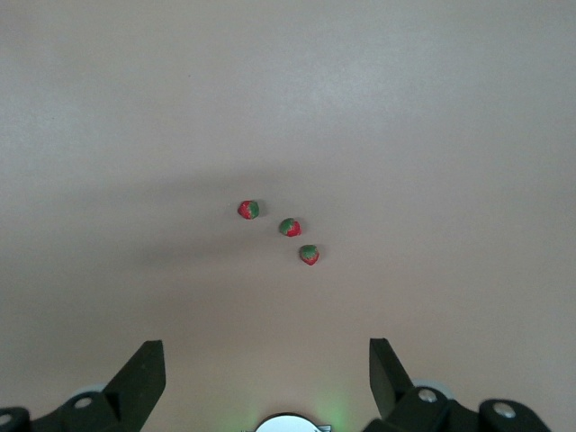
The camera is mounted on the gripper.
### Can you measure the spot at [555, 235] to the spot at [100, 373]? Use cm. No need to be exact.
About 91 cm.

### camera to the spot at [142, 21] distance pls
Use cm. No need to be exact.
The depth is 53 cm.

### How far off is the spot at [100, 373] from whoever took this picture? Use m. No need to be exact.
0.70 m or so.

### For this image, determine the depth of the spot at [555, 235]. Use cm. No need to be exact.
Estimated at 62 cm.

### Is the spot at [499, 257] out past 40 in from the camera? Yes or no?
No

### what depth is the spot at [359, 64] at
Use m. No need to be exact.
Depth: 0.54 m.

